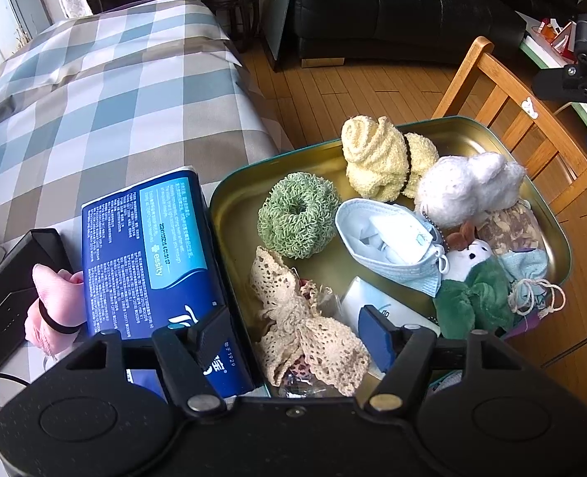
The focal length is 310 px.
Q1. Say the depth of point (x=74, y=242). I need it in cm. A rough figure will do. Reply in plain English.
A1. From where the picture was taken, point (x=74, y=242) is about 24 centimeters away.

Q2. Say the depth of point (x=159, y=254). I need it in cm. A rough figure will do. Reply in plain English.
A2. From where the picture was taken, point (x=159, y=254) is about 18 centimeters away.

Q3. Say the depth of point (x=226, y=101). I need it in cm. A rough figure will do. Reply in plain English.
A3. From where the picture was taken, point (x=226, y=101) is about 32 centimeters away.

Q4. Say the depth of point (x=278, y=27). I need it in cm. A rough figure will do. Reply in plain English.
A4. From where the picture was taken, point (x=278, y=27) is about 83 centimeters away.

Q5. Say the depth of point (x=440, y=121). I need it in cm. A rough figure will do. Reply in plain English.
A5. From where the picture was taken, point (x=440, y=121) is about 28 centimeters away.

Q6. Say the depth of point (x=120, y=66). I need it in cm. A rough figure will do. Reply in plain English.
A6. From where the picture was taken, point (x=120, y=66) is about 35 centimeters away.

